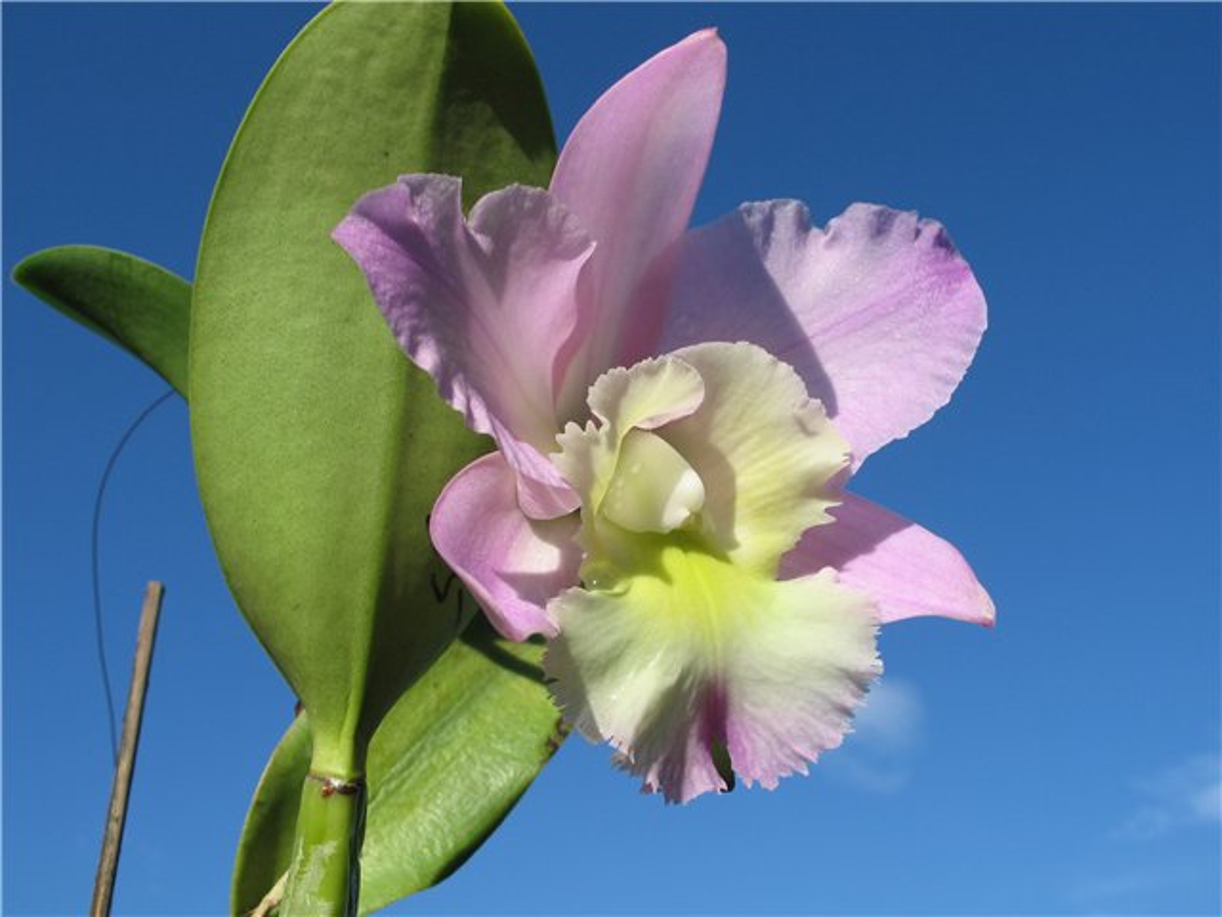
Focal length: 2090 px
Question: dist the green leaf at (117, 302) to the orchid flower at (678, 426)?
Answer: 4.9 in

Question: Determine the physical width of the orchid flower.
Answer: 5.0 in

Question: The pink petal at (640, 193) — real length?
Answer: 2.9 in

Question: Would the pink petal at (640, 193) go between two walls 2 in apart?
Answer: yes

